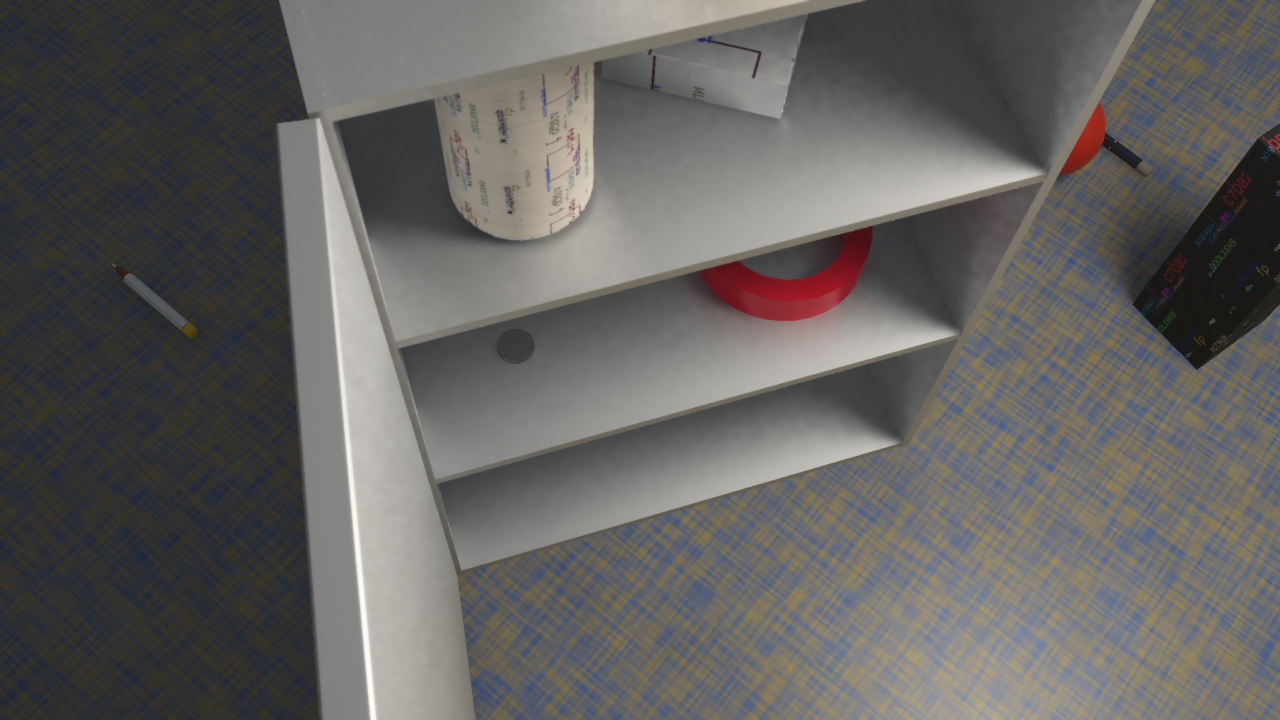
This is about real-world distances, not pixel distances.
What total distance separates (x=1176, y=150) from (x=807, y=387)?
14.82 inches

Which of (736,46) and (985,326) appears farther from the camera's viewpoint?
(985,326)

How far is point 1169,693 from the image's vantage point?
832mm

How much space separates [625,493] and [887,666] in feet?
0.669

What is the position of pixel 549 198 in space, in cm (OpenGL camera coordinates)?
(-3.9, 6.9, -55.7)

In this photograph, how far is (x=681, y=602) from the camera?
0.848 meters

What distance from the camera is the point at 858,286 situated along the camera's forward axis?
2.516 feet

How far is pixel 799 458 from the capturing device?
89.0cm

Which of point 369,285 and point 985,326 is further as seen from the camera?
point 985,326

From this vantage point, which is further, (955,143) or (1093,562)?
(1093,562)

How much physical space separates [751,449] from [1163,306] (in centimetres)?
31.9

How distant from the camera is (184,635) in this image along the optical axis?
2.714 feet

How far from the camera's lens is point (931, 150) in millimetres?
615

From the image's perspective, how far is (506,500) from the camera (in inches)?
34.20

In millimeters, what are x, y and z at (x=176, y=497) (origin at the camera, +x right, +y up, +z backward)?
(-310, -92, -869)

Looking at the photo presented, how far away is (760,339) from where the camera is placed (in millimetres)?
748

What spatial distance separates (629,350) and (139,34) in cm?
56.2
